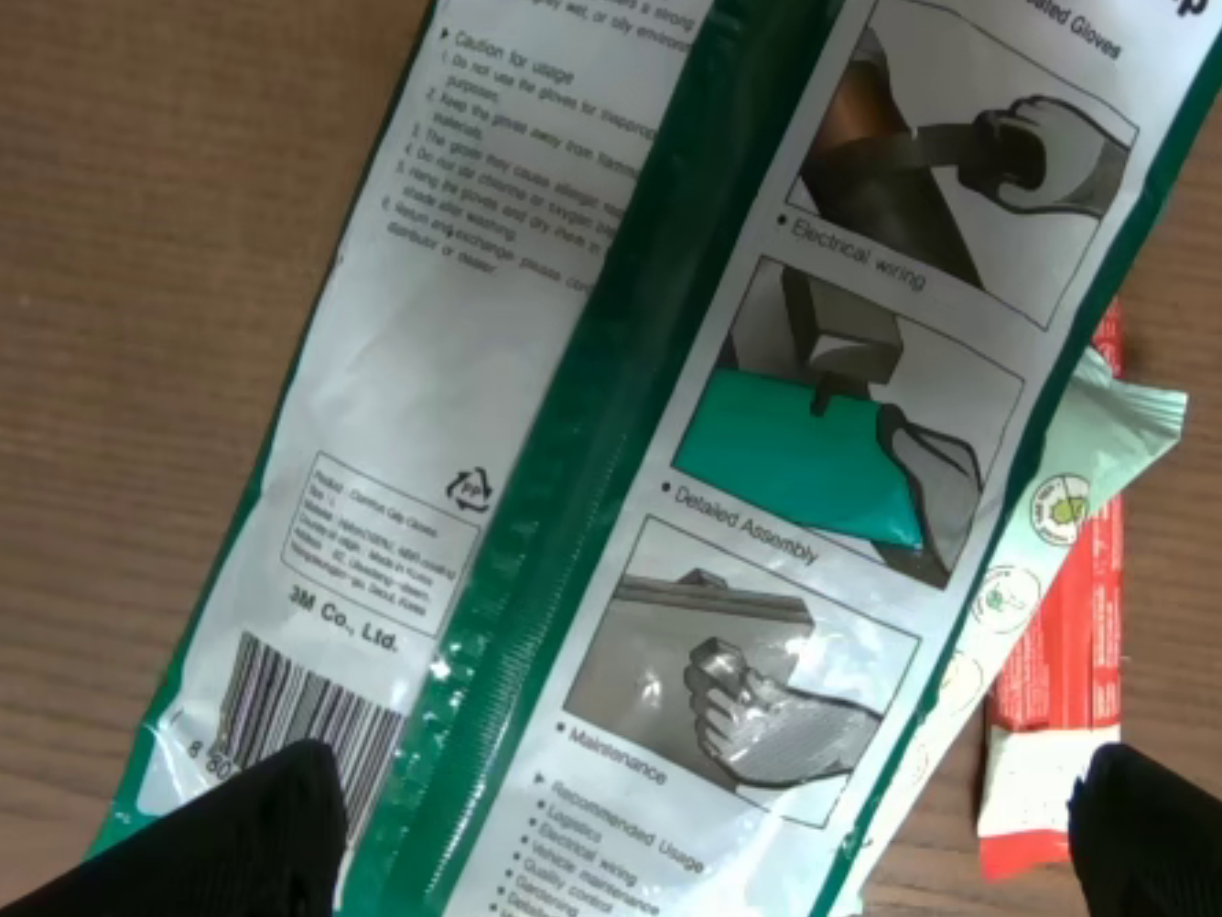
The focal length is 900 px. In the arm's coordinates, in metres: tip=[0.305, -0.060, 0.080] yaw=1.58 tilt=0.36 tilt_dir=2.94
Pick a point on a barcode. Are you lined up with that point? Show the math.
Barcode: pixel (289, 706)
Spot straight below the gripper: (668, 642)
Error right in the image ≈ -0.070 m
Error up in the image ≈ -0.017 m
Image right, in the arm's axes = (cos(yaw), sin(yaw)) = (cos(1.58), sin(1.58)) = (-0.009, 1.000)
Image up, in the arm's axes = (-sin(yaw), cos(yaw)) = (-1.000, -0.009)
Move = error right · image right + error up · image up = -0.070 · (-0.009, 1.000) + (-0.017) · (-1.000, -0.009) = (0.018, -0.070) m
New position = tip + move = (0.305, -0.060) + (0.018, -0.070) = (0.323, -0.130) m
Length of the move = √(0.018² + (-0.070)²) = 0.072 m
Lined up (within 0.02 m)? 0.072 ≥ 0.02, so no
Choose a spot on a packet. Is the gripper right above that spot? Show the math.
Packet: pixel (514, 588)
Spot straight below the gripper: (668, 642)
Error right in the image ≈ -0.027 m
Error up in the image ≈ 0.007 m
Image right, in the arm's axes = (cos(yaw), sin(yaw)) = (cos(1.58), sin(1.58)) = (-0.009, 1.000)
Image up, in the arm's axes = (-sin(yaw), cos(yaw)) = (-1.000, -0.009)
Move = error right · image right + error up · image up = -0.027 · (-0.009, 1.000) + 0.007 · (-1.000, -0.009) = (-0.007, -0.027) m
New position = tip + move = (0.305, -0.060) + (-0.007, -0.027) = (0.298, -0.087) m
Length of the move = √((-0.007)² + (-0.027)²) = 0.028 m
Lined up (within 0.02 m)? 0.028 ≥ 0.02, so no
